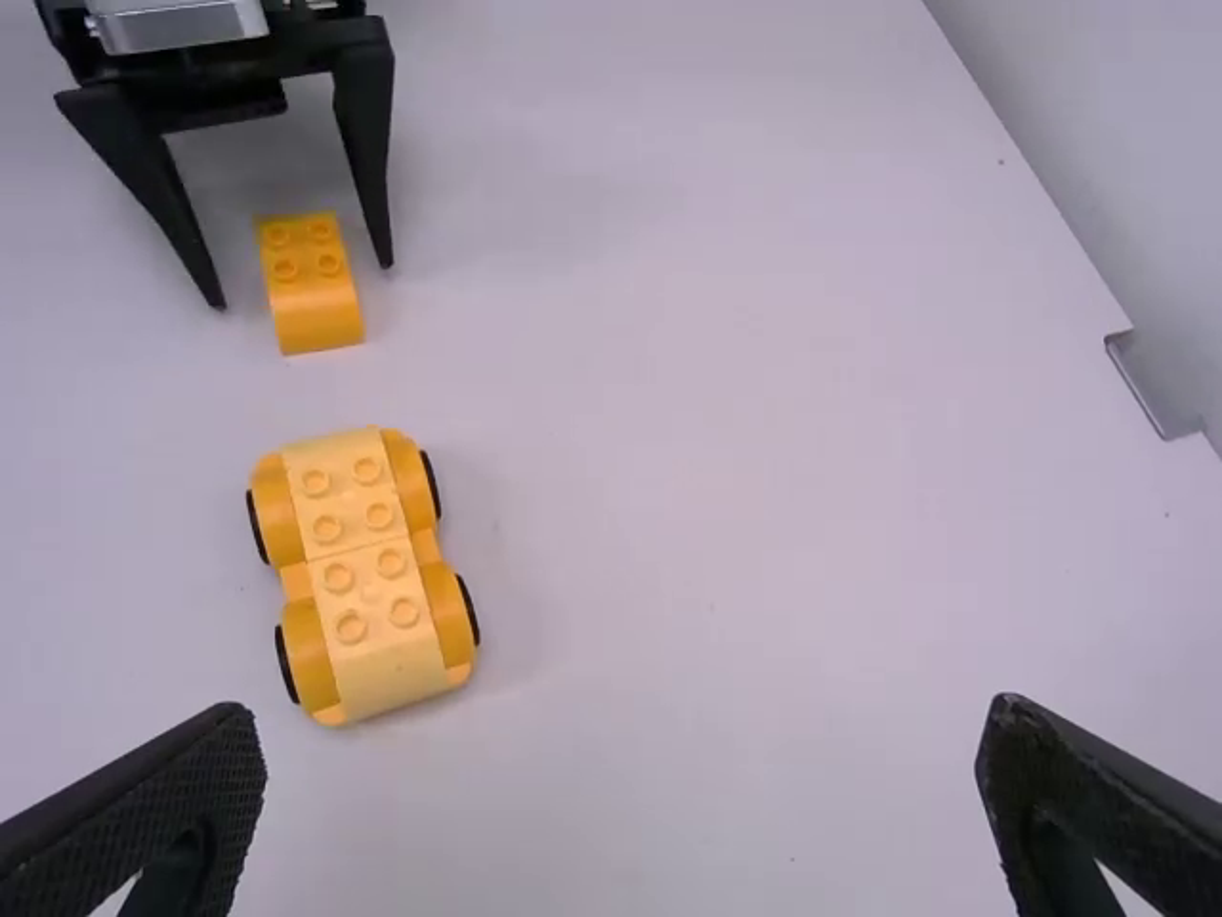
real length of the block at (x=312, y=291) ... 5 cm.
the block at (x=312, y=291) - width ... 3 cm.
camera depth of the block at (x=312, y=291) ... 28 cm.
